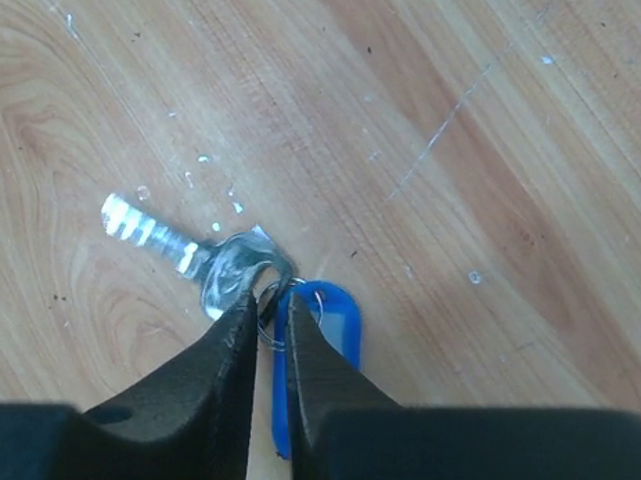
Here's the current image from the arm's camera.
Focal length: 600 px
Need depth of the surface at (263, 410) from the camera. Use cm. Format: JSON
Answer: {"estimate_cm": 15.5}
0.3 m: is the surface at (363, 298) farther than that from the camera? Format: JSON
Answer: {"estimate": false}
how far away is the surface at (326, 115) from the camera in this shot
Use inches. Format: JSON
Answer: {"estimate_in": 6.0}
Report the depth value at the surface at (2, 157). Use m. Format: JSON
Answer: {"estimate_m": 0.160}
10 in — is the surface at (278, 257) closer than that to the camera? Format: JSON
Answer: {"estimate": true}
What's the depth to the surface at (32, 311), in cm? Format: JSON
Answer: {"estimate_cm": 16.1}
